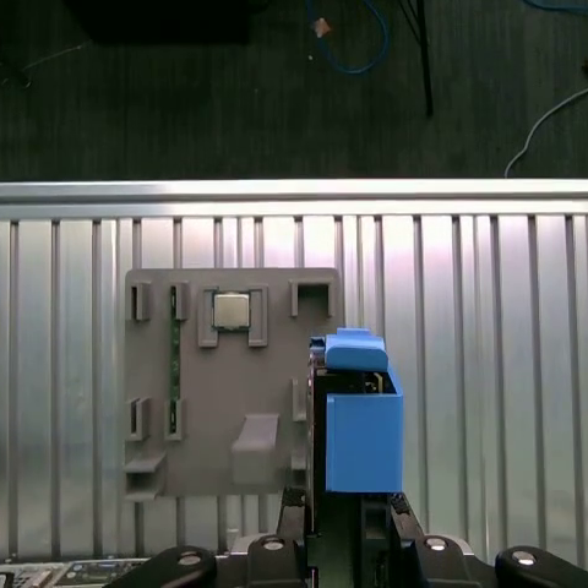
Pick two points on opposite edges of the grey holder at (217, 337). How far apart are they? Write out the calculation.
Actual span ≈ 21.5 cm
Edge pixels: (233, 270), (234, 494)
Apparent span = sqrt((234 - 233)^2 + (494 - 270)^2) = 224 px
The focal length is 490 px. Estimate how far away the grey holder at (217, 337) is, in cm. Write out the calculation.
Depth = focal length * actual span / apparent span = 490 * 21.5 / 224 = 47.0 cm
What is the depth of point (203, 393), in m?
0.463
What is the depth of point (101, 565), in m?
0.435
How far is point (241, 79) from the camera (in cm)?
130.7
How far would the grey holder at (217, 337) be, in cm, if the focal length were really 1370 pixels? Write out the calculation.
Depth = focal length * actual span / apparent span = 1370 * 21.5 / 224 = 131.5 cm
